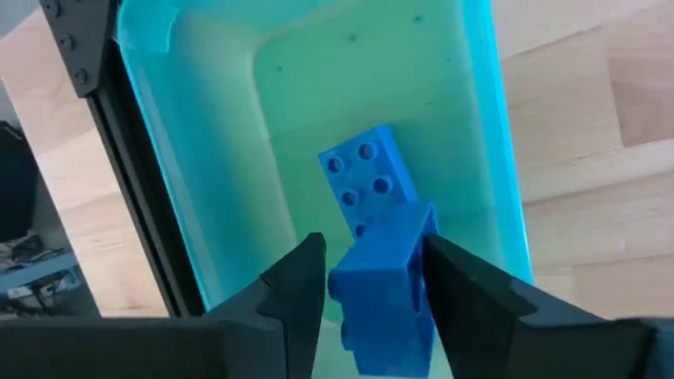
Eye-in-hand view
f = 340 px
Should the end effector go left or right so it's aligned with the green tray located at (231, 137)? Answer in JSON.
Answer: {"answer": "left"}
distance from fingertips to the blue block located at (383, 284) (inches)? Answer in JSON.
Answer: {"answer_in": 1.0}
To get the green tray located at (231, 137) straight ahead of the gripper, up or down in its camera view? Answer in JSON.
Answer: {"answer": "up"}
